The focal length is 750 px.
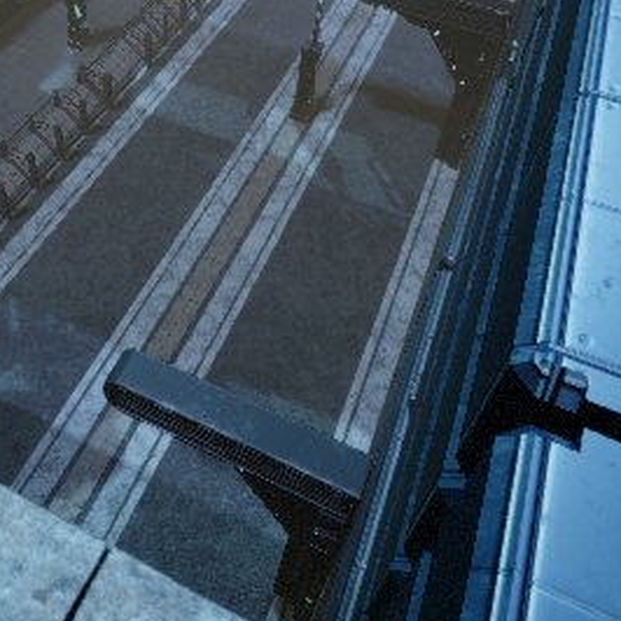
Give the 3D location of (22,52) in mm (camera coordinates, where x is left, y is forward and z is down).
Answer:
(9019, 21418, -8004)

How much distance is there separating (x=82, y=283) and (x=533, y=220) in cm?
1497

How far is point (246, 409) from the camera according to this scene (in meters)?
10.2

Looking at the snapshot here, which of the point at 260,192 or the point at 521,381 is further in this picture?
the point at 260,192

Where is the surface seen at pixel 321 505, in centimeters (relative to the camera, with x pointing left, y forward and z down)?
(-5, 1036, 236)

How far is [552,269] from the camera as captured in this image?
2856 millimetres

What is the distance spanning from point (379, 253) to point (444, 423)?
14.9 m

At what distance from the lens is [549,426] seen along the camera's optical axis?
8.85 feet

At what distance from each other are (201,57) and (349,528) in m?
16.4

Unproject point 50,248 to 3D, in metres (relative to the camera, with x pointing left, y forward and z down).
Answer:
(6.22, 17.27, -1.46)

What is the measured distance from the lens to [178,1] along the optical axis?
2324 cm

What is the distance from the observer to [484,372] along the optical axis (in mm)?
3189

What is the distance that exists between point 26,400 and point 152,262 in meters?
4.29

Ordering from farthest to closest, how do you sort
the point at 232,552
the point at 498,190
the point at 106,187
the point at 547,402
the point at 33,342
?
the point at 106,187, the point at 33,342, the point at 232,552, the point at 498,190, the point at 547,402

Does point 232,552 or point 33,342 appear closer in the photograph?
point 232,552

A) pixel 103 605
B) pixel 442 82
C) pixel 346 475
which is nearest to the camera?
pixel 103 605

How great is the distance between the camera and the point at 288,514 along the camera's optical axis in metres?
10.9

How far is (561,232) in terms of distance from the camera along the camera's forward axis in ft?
9.72

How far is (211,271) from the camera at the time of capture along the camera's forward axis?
17585 mm

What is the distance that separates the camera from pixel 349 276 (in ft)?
59.5

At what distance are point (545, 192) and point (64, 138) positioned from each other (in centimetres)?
1804

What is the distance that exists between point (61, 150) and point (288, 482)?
12.1 meters

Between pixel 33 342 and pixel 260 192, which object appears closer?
pixel 33 342
